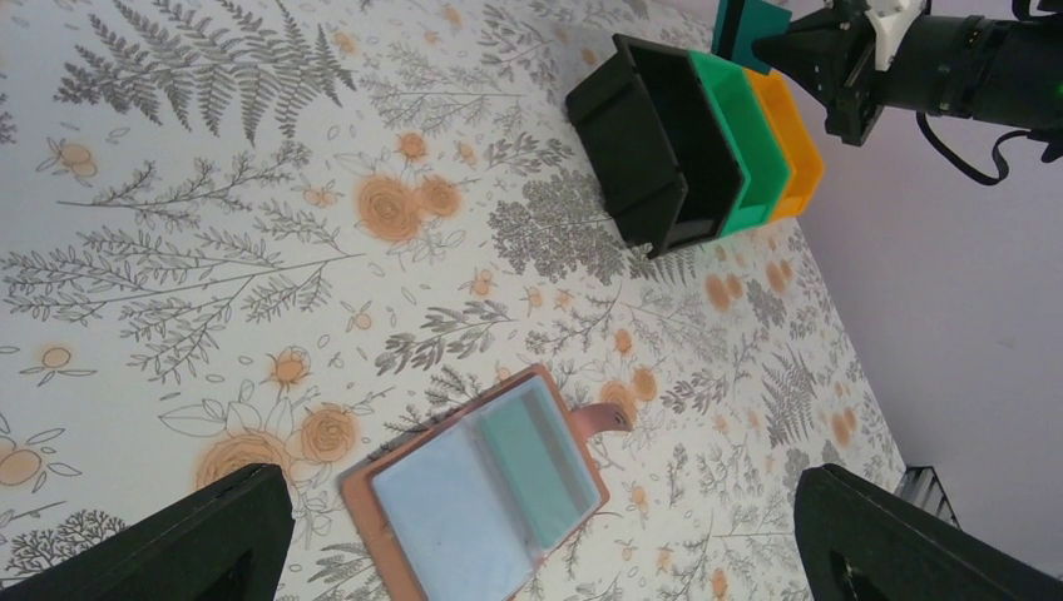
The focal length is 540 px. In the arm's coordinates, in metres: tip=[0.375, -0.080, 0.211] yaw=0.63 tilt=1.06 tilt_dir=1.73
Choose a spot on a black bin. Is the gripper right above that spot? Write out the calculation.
Black bin: pixel (643, 119)
Going straight down, the gripper lands at: (259, 535)
Error right in the picture ≈ 0.209 m
Error up in the picture ≈ 0.313 m
Picture right, in the arm's axes = (cos(yaw), sin(yaw)) = (cos(0.63), sin(0.63)) = (0.808, 0.589)
Picture up, in the arm's axes = (-sin(yaw), cos(yaw)) = (-0.589, 0.808)
Move = error right * picture right + error up * picture up = 0.209 * (0.808, 0.589) + 0.313 * (-0.589, 0.808) = (-0.015, 0.376) m
New position = tip + move = (0.375, -0.080) + (-0.015, 0.376) = (0.360, 0.296) m
Distance to move = sqrt((-0.015)^2 + 0.376^2) = 0.376 m
Lined up (within 0.02 m)? 0.376 >= 0.02, so no
